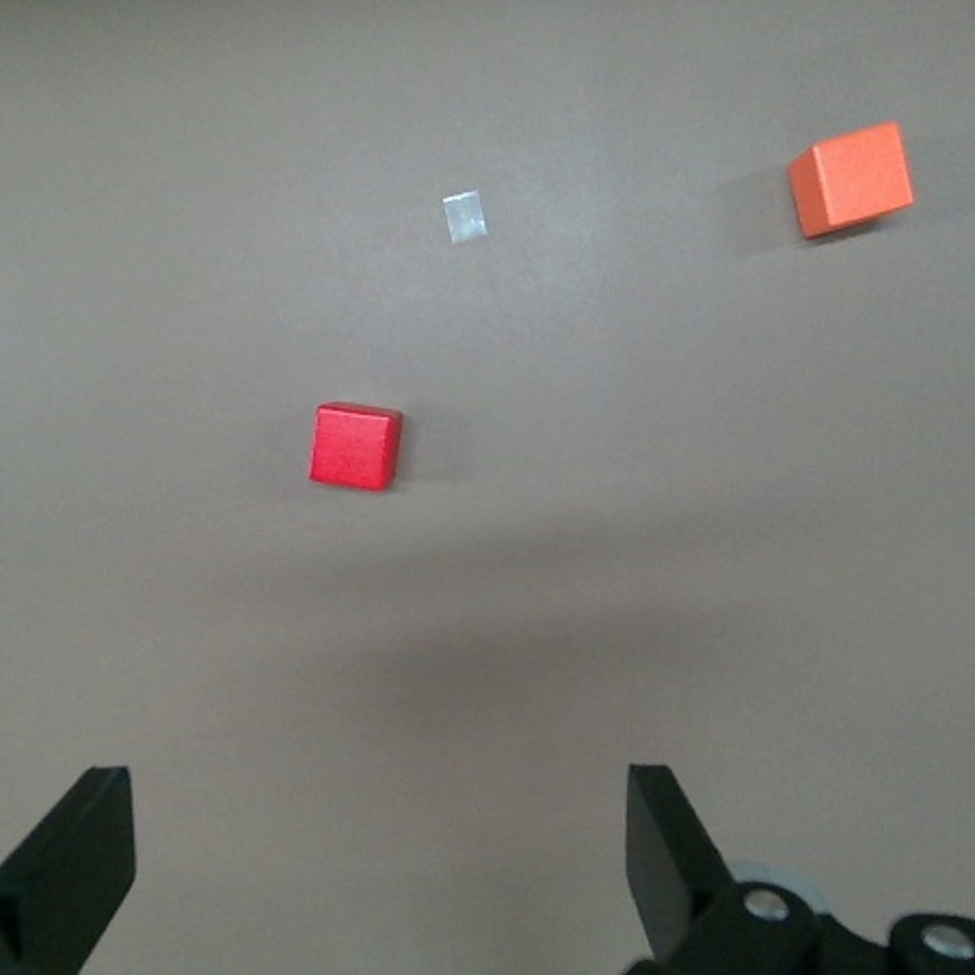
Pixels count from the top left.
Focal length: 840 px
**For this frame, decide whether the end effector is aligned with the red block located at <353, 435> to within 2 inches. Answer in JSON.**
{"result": false}

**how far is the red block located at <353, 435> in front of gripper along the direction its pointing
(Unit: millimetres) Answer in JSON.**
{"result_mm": 375}

